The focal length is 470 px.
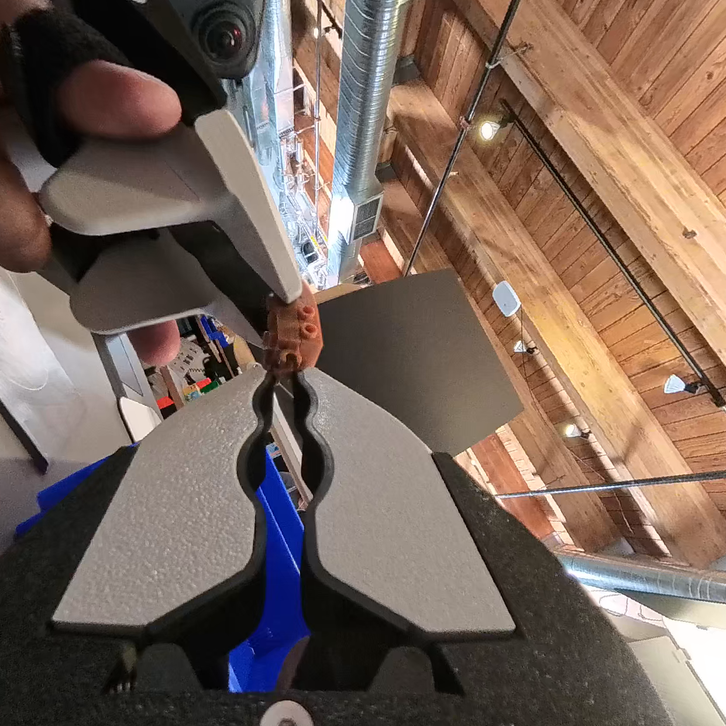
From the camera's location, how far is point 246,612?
0.222ft

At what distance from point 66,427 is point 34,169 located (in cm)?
24.5

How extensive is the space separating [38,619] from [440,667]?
0.177ft

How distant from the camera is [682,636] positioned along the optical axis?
661 millimetres

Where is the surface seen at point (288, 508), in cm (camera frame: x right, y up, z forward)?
(-8.4, -15.9, 48.7)

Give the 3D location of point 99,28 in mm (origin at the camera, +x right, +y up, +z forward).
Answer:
(-78, 96, 134)

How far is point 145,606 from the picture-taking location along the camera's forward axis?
59 mm

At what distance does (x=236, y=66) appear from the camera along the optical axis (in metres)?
0.224

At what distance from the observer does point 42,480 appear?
261 mm

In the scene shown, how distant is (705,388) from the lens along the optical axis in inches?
125.48

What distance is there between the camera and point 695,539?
11.372 ft

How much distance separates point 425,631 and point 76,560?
52 mm

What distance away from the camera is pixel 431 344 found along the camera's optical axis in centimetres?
78.6

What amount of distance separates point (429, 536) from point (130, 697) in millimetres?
49

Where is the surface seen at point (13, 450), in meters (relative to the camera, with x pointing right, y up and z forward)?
(-0.209, -0.052, 0.245)

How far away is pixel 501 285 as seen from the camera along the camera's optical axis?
388.8cm
